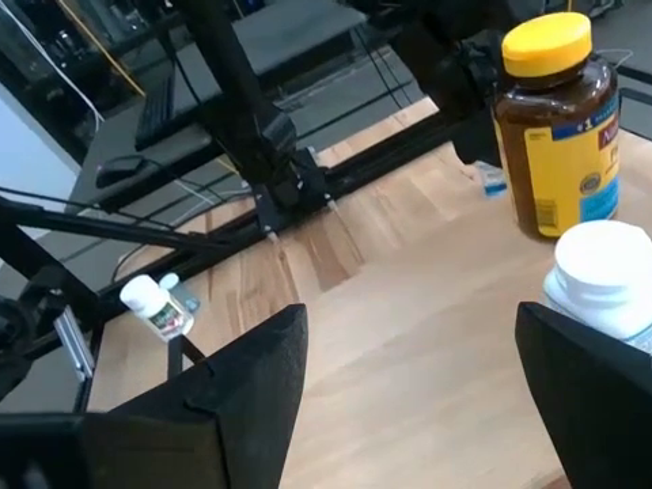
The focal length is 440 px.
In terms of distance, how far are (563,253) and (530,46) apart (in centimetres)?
11.7

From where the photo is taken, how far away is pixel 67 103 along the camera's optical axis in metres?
3.625

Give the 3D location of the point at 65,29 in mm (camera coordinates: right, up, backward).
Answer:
(-1863, 1556, -3386)

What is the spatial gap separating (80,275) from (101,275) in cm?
5.6

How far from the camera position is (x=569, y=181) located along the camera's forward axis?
9.66 inches

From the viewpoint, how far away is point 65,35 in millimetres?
3405

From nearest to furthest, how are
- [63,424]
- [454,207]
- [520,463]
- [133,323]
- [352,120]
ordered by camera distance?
[63,424] < [520,463] < [454,207] < [133,323] < [352,120]

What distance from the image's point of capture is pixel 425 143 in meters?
0.714

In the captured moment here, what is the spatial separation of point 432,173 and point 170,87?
92.6 cm

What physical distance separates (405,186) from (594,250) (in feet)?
1.641

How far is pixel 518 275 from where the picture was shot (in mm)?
285

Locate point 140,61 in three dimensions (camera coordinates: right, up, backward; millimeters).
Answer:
(-1392, 1388, -3498)

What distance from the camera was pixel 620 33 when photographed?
2.358 metres

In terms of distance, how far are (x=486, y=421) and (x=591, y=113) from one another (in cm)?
17.5

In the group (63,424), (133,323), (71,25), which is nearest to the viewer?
(63,424)

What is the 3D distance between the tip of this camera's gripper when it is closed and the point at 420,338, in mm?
188

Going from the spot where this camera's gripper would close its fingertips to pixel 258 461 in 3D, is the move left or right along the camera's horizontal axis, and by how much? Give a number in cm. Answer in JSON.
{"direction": "left", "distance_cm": 3.4}

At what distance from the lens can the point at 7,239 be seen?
65.0cm

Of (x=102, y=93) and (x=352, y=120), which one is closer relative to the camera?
(x=352, y=120)

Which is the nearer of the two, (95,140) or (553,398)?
(553,398)

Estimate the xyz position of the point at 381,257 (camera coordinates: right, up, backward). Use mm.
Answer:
(74, -17, -579)

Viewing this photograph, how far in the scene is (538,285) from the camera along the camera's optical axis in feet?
0.893

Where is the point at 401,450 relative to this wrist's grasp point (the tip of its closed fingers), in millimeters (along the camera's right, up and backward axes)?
(19, -95, -132)

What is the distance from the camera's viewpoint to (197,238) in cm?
73.1

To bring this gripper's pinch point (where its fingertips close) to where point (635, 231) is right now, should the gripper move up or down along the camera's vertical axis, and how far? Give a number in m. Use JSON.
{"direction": "up", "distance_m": 0.024}

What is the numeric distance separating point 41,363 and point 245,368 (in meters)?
0.821

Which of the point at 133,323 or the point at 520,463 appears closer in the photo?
the point at 520,463
